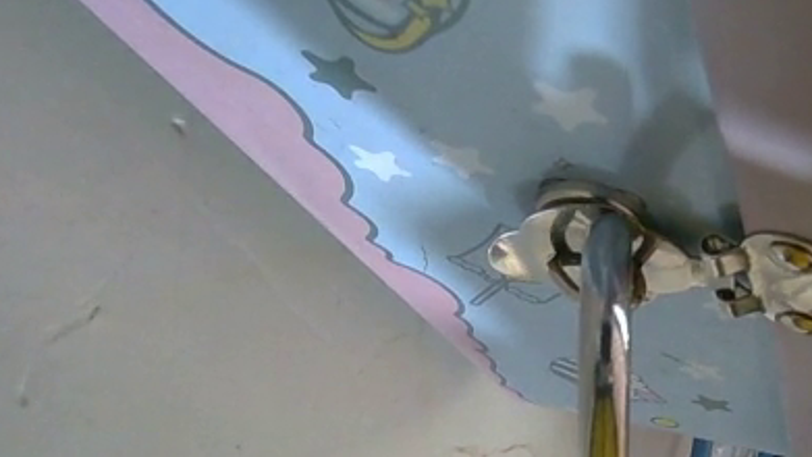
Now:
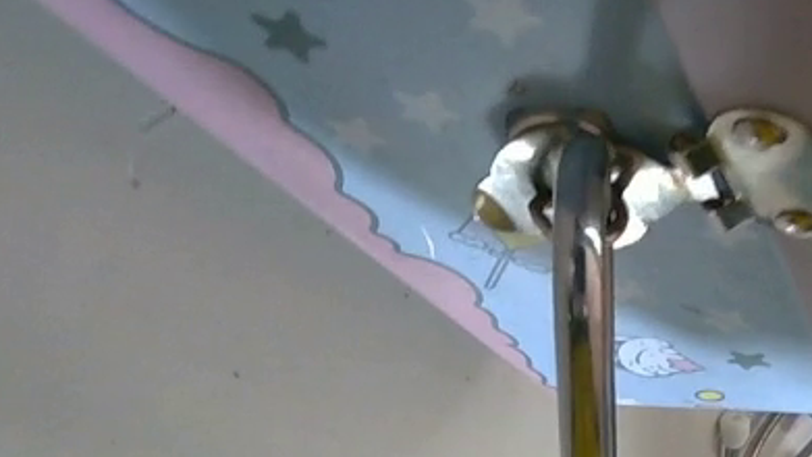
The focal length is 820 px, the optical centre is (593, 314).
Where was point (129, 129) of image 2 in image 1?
[41, 341]
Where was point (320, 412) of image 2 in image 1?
out of view
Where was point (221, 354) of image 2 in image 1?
out of view
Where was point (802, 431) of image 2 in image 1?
out of view
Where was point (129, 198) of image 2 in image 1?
[21, 420]
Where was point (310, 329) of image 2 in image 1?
out of view
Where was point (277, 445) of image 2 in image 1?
out of view
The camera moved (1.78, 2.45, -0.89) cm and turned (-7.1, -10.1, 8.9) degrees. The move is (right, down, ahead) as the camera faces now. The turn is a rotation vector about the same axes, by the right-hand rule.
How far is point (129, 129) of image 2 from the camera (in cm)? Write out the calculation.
Same point in image 1: (41, 341)
Lens distortion: small
With the camera's turn undone = (41, 341) rotated by (7.1, 10.1, -8.9) degrees = (233, 308)
Parallax in y = 308 - 129 = 179 px
Pixels from centre = 308 - 314 = -6 px
Depth = (focal length * move down - pixels from centre * move ahead) / parallax = (820 * 2.45 - (-6) * (-0.89)) / 179 = (2009 - 5.34) / 179 = 2003.66 / 179 = 11.2 cm
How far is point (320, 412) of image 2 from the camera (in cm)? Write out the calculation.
Same point in image 1: out of view, so can't triangulate
Depth: about 14.7 cm
